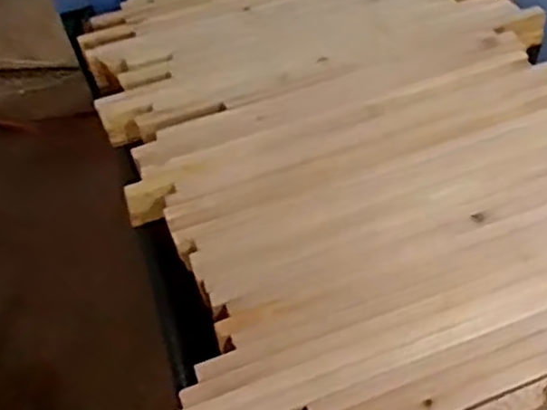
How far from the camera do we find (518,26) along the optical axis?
2.905 feet

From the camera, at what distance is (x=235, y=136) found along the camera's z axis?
2.573 feet

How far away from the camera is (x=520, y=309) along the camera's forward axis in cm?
59.3

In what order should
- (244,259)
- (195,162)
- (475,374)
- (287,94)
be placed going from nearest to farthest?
(475,374)
(244,259)
(195,162)
(287,94)

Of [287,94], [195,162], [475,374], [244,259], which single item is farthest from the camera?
[287,94]

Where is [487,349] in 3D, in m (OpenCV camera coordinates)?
(0.186, 0.125, 0.572)

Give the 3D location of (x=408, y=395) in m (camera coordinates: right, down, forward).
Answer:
(0.113, 0.159, 0.551)

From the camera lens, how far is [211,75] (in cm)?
86.9

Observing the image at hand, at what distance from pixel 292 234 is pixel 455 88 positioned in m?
0.297

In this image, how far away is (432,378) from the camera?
56.0cm

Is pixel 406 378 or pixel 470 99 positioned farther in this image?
pixel 470 99

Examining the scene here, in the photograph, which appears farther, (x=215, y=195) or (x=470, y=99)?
(x=470, y=99)

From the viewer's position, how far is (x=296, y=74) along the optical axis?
864mm

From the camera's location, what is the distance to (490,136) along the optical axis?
75.2 centimetres

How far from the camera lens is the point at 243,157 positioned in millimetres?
759

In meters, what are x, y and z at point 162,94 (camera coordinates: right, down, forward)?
(-0.129, -0.130, 0.850)

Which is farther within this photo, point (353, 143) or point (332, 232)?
point (353, 143)

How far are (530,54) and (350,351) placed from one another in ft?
1.601

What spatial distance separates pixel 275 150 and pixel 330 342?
0.255 m

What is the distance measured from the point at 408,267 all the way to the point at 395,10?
1.467 feet

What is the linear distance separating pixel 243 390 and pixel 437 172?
31.6 centimetres

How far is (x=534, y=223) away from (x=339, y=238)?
0.193 metres

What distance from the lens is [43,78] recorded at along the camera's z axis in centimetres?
225.3
